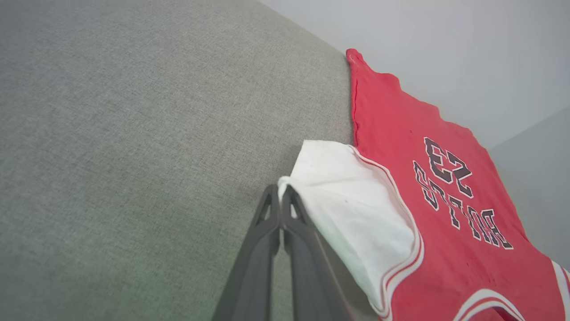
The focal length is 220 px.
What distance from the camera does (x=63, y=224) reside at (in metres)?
0.13

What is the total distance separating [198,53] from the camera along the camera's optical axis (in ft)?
0.76

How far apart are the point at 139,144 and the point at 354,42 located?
557 mm

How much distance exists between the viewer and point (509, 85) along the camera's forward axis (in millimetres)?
536

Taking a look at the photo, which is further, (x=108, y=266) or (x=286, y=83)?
(x=286, y=83)

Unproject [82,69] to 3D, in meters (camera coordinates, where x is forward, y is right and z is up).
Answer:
(0.180, -0.173, 0.072)

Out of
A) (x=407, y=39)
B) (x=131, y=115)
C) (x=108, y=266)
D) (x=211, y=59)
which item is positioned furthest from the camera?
(x=407, y=39)

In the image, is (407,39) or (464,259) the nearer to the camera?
(464,259)

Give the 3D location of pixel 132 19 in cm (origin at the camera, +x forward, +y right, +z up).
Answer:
(22.9, -16.4, 14.6)

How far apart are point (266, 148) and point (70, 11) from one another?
0.816 feet

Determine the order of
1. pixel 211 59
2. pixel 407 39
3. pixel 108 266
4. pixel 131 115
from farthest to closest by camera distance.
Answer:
pixel 407 39, pixel 211 59, pixel 131 115, pixel 108 266

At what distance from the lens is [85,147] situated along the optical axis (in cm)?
15.3

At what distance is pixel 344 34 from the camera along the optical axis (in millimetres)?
544

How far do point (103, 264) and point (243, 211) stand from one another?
9.4 centimetres

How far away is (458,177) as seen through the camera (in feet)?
0.98

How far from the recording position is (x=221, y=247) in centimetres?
15.9

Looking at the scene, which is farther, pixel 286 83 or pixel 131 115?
pixel 286 83

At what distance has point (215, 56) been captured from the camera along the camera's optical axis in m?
0.24

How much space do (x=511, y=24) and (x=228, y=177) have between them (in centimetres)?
66.8

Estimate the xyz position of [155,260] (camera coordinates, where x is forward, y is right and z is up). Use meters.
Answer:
(0.142, -0.085, -0.071)

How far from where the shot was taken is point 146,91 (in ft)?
0.62

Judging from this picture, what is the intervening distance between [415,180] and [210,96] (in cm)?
24.2

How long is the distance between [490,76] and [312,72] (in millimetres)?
551
